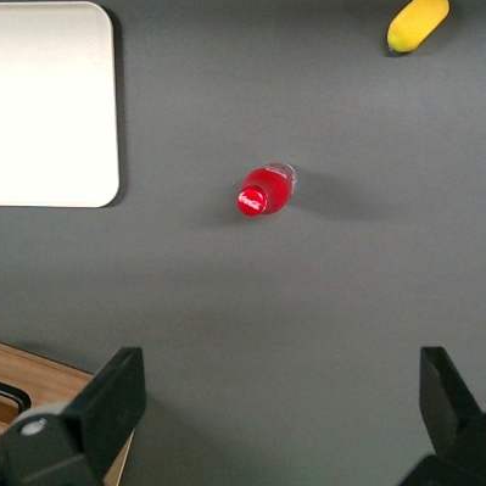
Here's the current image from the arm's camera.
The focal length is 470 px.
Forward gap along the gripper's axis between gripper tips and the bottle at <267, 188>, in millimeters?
About 316 mm, forward only.

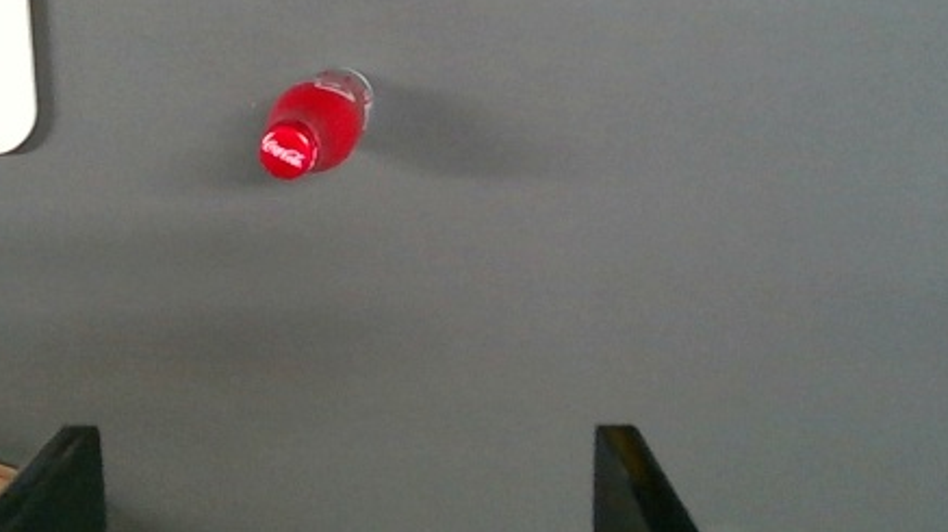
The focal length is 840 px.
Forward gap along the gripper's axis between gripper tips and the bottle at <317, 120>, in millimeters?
About 283 mm, forward only.

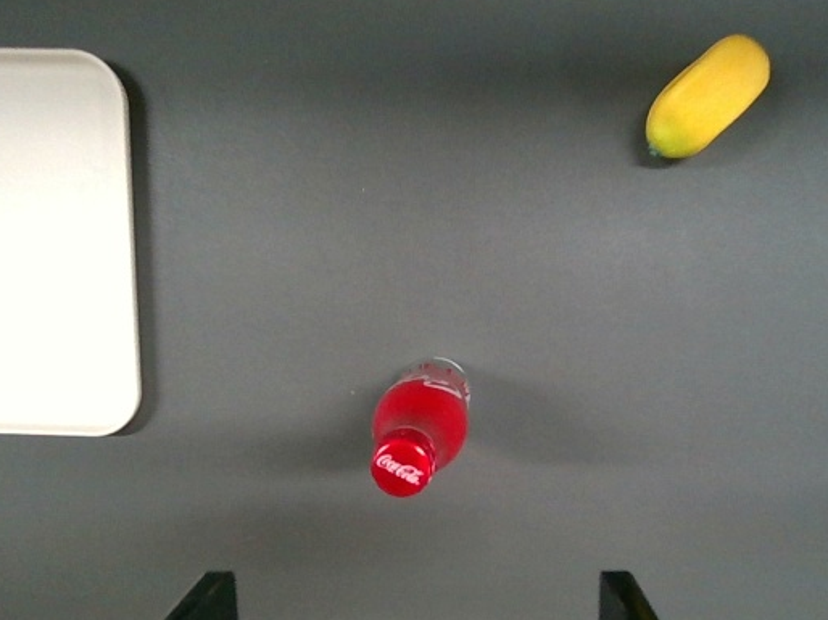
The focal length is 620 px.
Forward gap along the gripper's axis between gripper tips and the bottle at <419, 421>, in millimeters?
About 143 mm, forward only.

